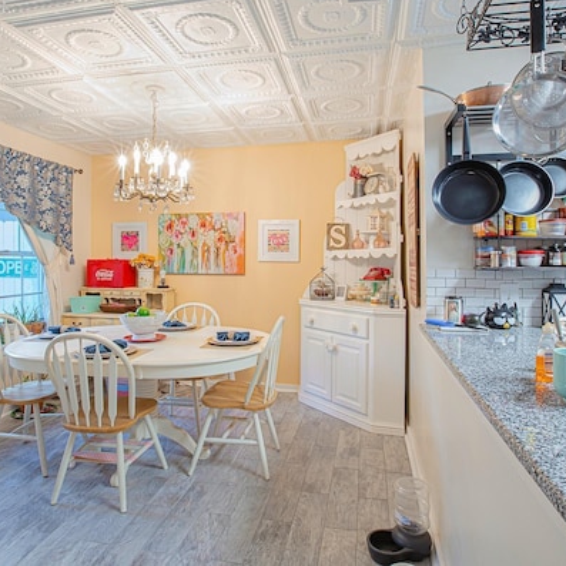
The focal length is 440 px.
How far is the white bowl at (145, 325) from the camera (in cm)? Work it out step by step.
Endpoints: (120, 320), (165, 318)
Actual span: about 28.1 cm
Span in the image = sqrt((165 - 120)^2 + (320 - 318)^2) = 45 px
Distance = focal length * actual span / span in the image = 440 * 28.1 / 45 = 274.8 cm
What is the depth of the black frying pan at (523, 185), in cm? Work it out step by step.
Endpoints: (526, 160), (526, 216)
Actual span: about 25.4 cm
Span in the image = 216 - 160 = 56 px
Distance = focal length * actual span / span in the image = 440 * 25.4 / 56 = 199.6 cm
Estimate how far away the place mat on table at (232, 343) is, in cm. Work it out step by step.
Endpoints: (204, 342), (262, 340)
Actual span: about 35.4 cm
Span in the image = sqrt((262 - 204)^2 + (342 - 340)^2) = 58 px
Distance = focal length * actual span / span in the image = 440 * 35.4 / 58 = 268.6 cm
